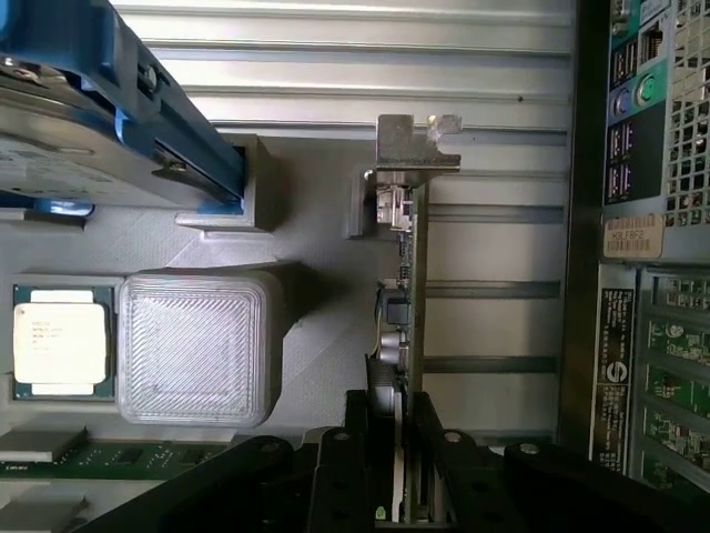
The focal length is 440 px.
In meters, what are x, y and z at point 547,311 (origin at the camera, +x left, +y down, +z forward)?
(-0.100, 0.021, 0.225)

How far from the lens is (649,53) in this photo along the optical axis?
0.177 m

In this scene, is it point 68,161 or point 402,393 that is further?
point 402,393

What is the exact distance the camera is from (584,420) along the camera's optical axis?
0.691 feet

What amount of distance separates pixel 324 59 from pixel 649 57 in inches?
5.68

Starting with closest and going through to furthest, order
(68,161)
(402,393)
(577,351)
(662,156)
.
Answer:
(68,161)
(402,393)
(662,156)
(577,351)

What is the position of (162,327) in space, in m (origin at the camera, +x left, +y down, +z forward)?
(0.034, 0.010, 0.076)

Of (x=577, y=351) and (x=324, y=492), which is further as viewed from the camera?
(x=577, y=351)

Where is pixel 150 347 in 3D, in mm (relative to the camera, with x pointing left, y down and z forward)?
(36, 13, 76)

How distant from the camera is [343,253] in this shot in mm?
217

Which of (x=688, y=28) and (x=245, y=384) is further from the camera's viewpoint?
(x=688, y=28)

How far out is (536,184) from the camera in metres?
0.223

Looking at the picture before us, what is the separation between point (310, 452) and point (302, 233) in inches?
5.08

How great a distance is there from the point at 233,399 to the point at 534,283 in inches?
7.37

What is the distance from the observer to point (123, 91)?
7.7cm

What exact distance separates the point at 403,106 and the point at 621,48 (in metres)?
0.101

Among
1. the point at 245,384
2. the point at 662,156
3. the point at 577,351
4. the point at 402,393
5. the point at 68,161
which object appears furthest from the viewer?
the point at 577,351

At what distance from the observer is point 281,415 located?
0.715ft

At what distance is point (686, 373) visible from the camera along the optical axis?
0.207 meters

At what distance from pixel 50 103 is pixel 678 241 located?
19.3 centimetres

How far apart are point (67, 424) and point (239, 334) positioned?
19.4cm

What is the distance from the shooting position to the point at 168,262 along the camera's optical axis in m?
0.215

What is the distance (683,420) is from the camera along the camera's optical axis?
8.17 inches
